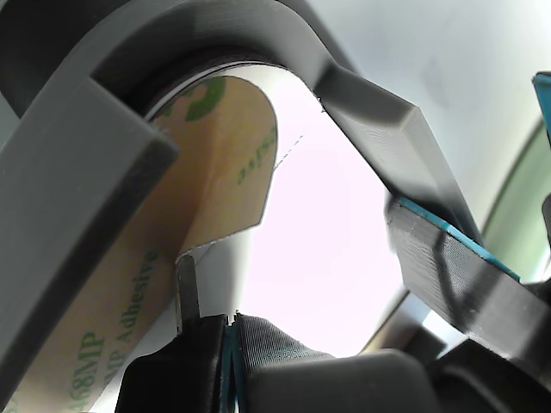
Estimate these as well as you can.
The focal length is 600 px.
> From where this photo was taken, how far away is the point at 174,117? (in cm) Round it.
9 centimeters
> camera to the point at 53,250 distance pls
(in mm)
72 millimeters
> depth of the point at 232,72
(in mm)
92 millimeters
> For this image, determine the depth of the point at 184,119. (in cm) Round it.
9 centimeters
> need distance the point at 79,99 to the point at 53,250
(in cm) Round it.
2 centimeters
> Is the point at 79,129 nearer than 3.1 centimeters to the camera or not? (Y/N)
N
